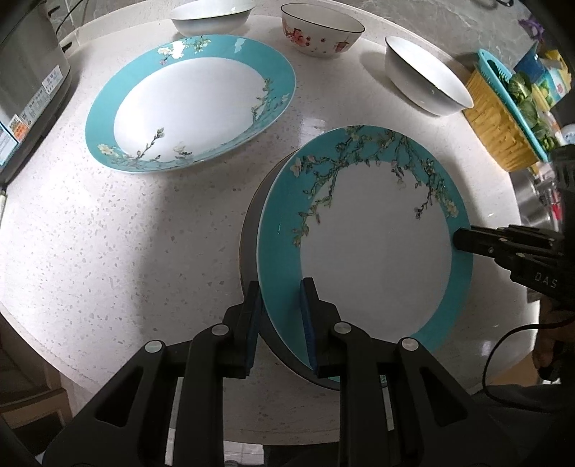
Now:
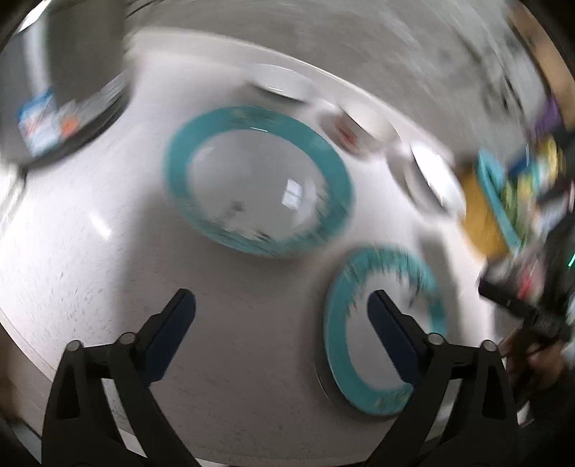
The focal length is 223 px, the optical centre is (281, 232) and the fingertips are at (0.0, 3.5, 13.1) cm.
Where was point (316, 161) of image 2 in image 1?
[250, 65]
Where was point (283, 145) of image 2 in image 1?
[209, 64]
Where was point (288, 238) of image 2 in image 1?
[209, 149]
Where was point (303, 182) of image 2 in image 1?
[234, 89]
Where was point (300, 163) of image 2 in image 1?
[230, 73]
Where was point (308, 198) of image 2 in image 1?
[241, 103]
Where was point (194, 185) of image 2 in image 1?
[116, 135]
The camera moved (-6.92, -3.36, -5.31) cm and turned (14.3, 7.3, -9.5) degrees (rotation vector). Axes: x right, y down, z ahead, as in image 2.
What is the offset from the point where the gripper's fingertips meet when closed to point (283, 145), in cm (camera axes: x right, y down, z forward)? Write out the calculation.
Match in image 1: (209, 64)
Lens distortion: too large to triangulate
Depth by eye ≈ 28.6 cm
Right of the camera ≈ 0.2 cm
Down from the camera ≈ -11.9 cm
Offset = (right, down, depth) - fingertips = (0.2, -11.9, 28.6) - (0.0, 3.5, 13.1) = (0.2, -15.4, 15.5) cm
Between the fingers? no
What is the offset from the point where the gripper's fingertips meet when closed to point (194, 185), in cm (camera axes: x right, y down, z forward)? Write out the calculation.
Match in image 1: (116, 135)
Lens distortion: too large to triangulate
Depth by eye ≈ 21.7 cm
Right of the camera ≈ -9.2 cm
Down from the camera ≈ -4.9 cm
Offset = (right, down, depth) - fingertips = (-9.2, -4.9, 21.7) - (0.0, 3.5, 13.1) = (-9.2, -8.4, 8.6) cm
Between the fingers? no
